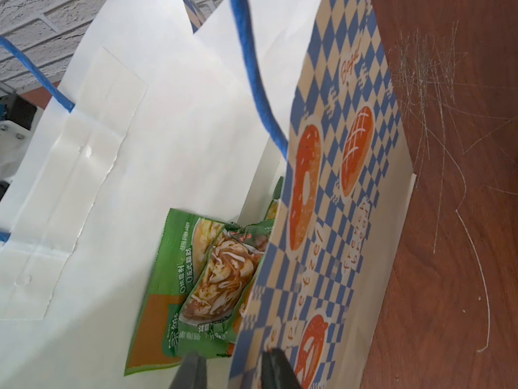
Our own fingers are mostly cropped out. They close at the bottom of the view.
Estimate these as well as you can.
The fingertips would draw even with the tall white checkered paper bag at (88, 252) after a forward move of 4.5 inches.
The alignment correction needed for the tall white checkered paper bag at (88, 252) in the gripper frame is 4.0 inches to the left and 1.9 inches down.
